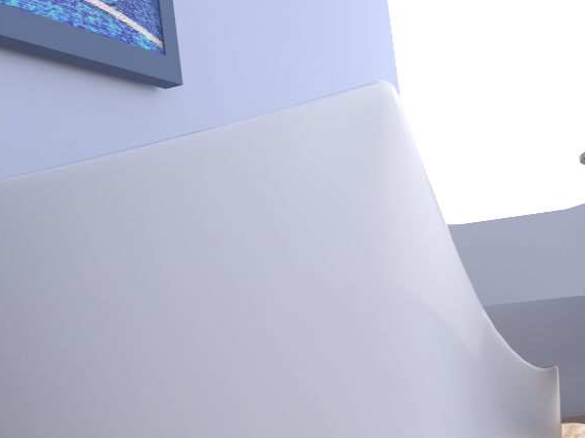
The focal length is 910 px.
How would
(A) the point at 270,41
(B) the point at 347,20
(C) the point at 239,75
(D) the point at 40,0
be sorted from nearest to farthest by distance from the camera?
(D) the point at 40,0
(C) the point at 239,75
(A) the point at 270,41
(B) the point at 347,20

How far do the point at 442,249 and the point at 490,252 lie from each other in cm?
19

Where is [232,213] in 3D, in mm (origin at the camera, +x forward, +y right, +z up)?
(502, -33, 3)

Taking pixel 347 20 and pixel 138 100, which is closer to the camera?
pixel 138 100

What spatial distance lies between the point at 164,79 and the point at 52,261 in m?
1.62

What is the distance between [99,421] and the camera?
0.54m

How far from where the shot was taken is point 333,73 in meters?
3.28

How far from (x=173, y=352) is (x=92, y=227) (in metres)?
0.08

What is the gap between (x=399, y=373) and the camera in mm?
513

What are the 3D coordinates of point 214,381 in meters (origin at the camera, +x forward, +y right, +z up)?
(0.52, -0.04, -0.09)

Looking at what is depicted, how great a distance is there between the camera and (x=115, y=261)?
1.70ft

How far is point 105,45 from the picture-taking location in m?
1.91

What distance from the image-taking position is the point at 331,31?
332cm

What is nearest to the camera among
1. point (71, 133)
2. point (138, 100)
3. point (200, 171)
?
point (200, 171)

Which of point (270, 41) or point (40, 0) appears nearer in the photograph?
point (40, 0)

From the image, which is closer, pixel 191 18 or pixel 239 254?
pixel 239 254

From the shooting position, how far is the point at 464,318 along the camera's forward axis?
0.55 meters

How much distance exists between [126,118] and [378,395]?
5.41 feet

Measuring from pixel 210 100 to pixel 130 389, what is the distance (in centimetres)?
195

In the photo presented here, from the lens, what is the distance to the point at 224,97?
251 centimetres

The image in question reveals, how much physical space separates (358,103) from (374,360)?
0.47 feet

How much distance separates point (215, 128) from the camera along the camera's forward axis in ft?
1.64

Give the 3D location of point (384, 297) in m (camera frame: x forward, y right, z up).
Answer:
(0.51, 0.05, -0.04)
